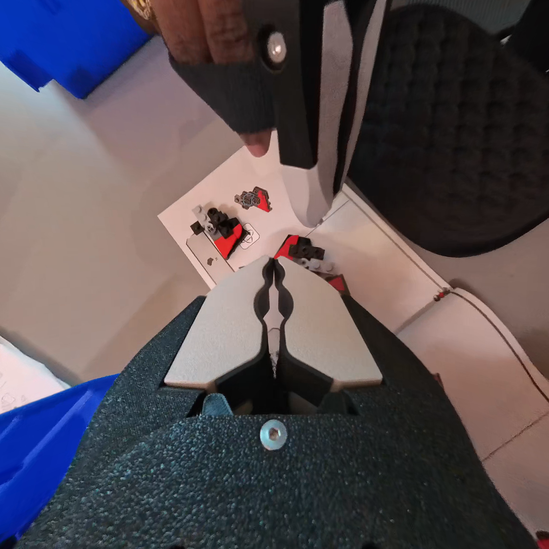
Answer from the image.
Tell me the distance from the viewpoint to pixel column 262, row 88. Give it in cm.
I'd say 7.9 centimetres.
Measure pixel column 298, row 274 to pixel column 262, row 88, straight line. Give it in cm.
The distance is about 7.2 centimetres.
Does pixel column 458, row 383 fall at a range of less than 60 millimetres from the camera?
No
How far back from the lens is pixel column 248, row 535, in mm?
Pixel column 248, row 535 sits about 38 millimetres away.
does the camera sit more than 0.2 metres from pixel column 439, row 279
No
